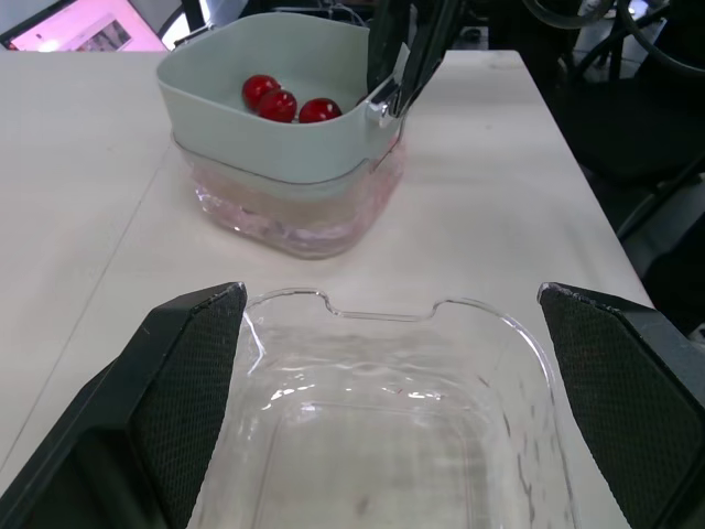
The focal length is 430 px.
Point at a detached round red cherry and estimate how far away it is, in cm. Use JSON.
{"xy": [322, 109], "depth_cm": 31.2}
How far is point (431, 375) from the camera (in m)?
0.258
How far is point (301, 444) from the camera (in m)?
0.232
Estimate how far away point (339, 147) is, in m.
0.246
